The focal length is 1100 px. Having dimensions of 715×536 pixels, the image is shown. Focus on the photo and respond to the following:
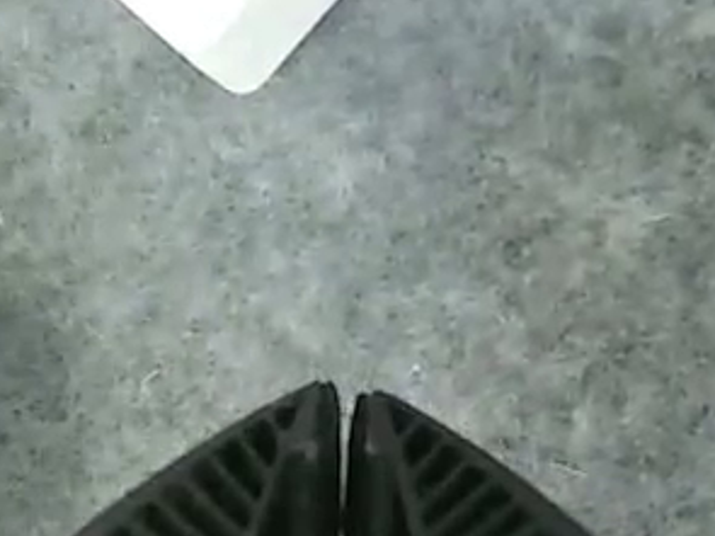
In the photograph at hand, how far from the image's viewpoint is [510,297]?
169mm

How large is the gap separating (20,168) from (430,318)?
2.68 inches

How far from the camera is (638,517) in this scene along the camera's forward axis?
168 mm

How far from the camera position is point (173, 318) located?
172 mm

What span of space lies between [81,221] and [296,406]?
2.52 inches

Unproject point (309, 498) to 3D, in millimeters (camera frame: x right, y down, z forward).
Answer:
(-5, 24, 117)

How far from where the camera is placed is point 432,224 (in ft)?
0.56

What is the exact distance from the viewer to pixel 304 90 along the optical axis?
170 millimetres

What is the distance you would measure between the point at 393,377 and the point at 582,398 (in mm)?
29

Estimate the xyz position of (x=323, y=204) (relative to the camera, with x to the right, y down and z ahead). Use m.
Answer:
(-0.005, -0.010, 0.170)

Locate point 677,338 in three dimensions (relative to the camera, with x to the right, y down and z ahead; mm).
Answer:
(49, 11, 168)

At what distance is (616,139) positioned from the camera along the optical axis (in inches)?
6.59

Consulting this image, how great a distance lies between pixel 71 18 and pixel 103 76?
10mm

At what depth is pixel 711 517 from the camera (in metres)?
0.17

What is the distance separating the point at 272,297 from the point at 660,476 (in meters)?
0.07

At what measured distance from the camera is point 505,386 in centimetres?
16.9

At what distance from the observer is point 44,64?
172 millimetres

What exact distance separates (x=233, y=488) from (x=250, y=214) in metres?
0.07
